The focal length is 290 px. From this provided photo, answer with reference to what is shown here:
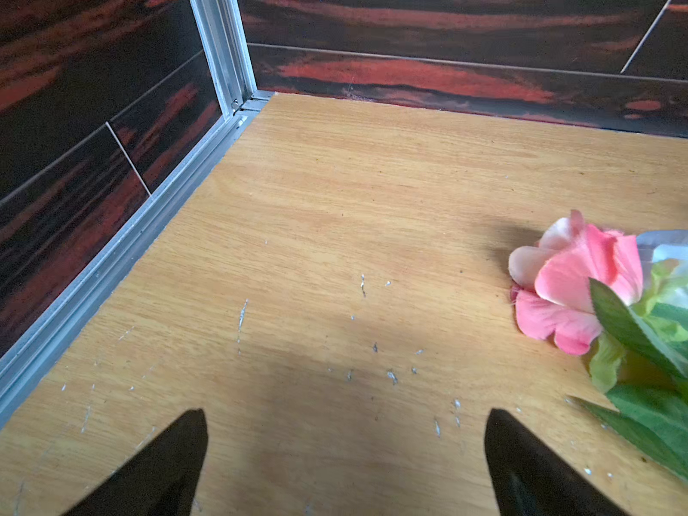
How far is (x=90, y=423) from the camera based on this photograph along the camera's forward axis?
15.6 centimetres

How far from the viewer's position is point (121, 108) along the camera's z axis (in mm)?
286

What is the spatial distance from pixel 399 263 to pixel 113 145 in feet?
0.986

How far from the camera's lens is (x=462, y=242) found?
0.230m

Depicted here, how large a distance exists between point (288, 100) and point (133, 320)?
0.304 meters

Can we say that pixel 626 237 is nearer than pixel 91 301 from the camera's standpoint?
Yes

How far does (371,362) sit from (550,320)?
11.3 cm

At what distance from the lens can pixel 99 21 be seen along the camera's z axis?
25.4 centimetres

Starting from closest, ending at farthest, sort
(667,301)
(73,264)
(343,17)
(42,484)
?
(42,484) < (667,301) < (73,264) < (343,17)

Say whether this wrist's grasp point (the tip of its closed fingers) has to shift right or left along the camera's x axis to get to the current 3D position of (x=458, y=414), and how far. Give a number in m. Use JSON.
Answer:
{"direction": "right", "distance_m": 0.064}

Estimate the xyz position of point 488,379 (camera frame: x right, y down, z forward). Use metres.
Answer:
(0.084, 0.066, 0.169)

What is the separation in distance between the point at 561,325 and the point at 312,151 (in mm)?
258

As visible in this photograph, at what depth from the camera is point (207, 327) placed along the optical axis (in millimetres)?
190

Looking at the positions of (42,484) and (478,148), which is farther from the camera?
(478,148)

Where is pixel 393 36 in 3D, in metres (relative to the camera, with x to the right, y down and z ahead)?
(0.058, -0.246, 0.346)

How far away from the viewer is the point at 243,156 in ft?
1.012

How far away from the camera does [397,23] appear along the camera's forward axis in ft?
1.101

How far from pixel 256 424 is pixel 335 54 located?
398 mm

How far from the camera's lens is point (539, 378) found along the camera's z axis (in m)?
0.169

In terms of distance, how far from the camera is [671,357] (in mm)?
140

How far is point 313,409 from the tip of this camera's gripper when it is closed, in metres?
0.072

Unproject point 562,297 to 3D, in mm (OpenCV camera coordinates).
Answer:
(129, 22, 174)

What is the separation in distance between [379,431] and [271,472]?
58 mm

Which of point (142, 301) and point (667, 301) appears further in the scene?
point (142, 301)

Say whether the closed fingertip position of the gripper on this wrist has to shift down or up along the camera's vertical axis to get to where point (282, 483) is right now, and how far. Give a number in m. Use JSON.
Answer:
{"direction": "down", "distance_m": 0.052}

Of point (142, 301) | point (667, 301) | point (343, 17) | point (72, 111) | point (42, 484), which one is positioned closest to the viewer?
point (42, 484)

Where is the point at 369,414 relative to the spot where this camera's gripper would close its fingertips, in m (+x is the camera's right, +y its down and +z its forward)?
(0.016, 0.029, 0.063)
